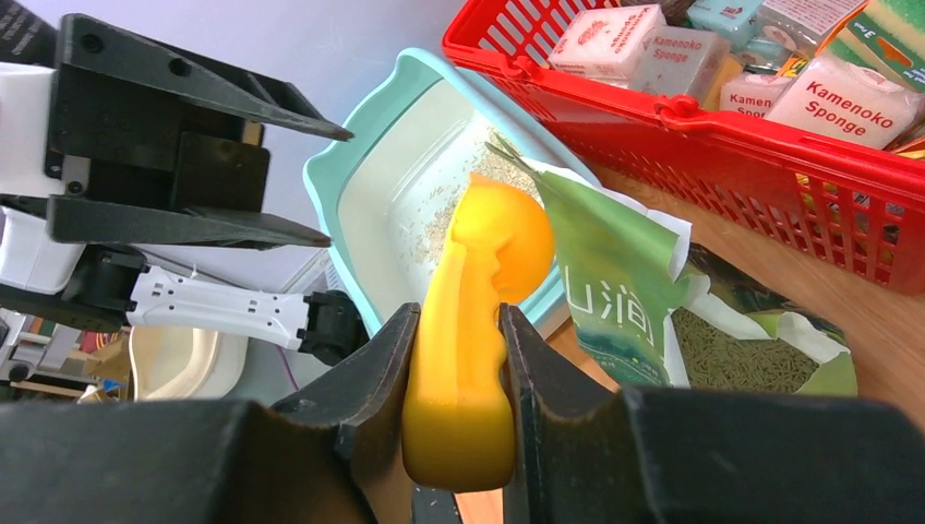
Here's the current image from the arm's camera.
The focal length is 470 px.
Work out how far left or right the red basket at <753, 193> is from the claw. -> right by 22.6 cm
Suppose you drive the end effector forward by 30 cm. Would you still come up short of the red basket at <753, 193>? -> no
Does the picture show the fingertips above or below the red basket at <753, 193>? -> below
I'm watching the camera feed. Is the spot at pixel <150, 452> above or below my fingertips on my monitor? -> below
